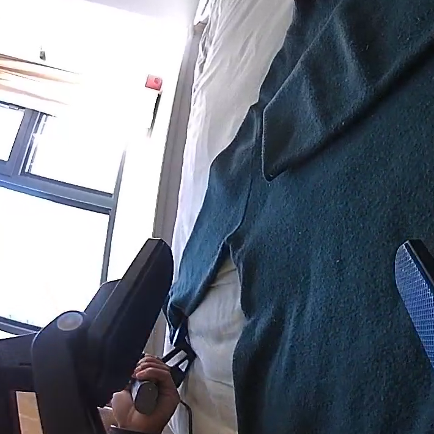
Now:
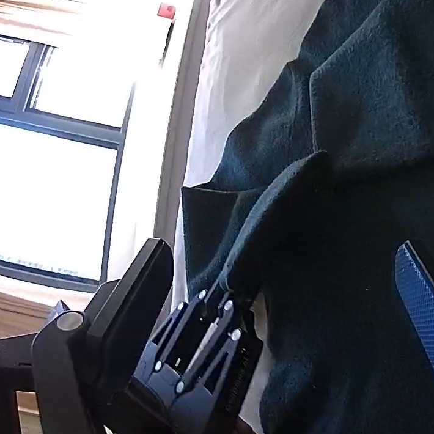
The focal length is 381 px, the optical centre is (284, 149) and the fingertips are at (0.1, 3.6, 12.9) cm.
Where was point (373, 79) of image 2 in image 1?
[299, 102]
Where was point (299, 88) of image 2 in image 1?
[258, 121]
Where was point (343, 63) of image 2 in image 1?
[282, 96]
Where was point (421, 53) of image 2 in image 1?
[322, 80]
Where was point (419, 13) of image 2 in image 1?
[322, 56]
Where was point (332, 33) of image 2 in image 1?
[279, 79]
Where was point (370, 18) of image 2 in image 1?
[297, 64]
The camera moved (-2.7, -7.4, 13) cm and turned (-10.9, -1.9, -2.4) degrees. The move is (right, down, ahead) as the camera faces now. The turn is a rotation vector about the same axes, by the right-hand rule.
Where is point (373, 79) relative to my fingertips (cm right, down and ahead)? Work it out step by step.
Match in image 1: (299, 102)
Lens distortion: small
Corrected for the turn = (299, 102) rotated by (10.9, 1.9, 2.4) degrees = (316, 27)
Shift in x = 316 - 373 = -57 px
Pixels from centre = 316 - 284 = 32 px
Depth = (focal length · move right - pixels from centre · move ahead) / shift = (381 · (-2.7) - 32 · 13) / (-57) = (-1028.7 - 416) / (-57) = -1444.7 / (-57) = 25.3 cm
Right of the camera ≈ 6.2 cm
Down from the camera ≈ -4.8 cm
From the fingertips = (right, down, depth) - fingertips = (6.2, -4.8, 25.3) - (0.1, 3.6, 12.9) = (6.1, -8.4, 12.4) cm
Between the fingers? no
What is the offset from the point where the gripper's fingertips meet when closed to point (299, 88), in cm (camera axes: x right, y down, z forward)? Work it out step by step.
Match in image 1: (258, 121)
Lens distortion: small
Corrected for the turn = (258, 121) rotated by (10.9, 1.9, 2.4) degrees = (273, 45)
Shift in y = 45 - 88 = -43 px
Pixels from centre = 45 - 149 = -104 px
Depth = (focal length · move down - pixels from centre · move ahead) / shift = (381 · (-7.4) - (-104) · 13) / (-43) = (-2819.4 - (-1352)) / (-43) = -1467.4 / (-43) = 34.1 cm
Right of the camera = (x - centre x) · depth / focal length = (299 - 284) · 34.1 / 381 = 1.3 cm
Down from the camera = (y - centre y) · depth / focal length = (88 - 149) · 34.1 / 381 = -5.5 cm
From the fingertips = (right, down, depth) - fingertips = (1.3, -5.5, 34.1) - (0.1, 3.6, 12.9) = (1.2, -9.1, 21.2) cm
Between the fingers? no
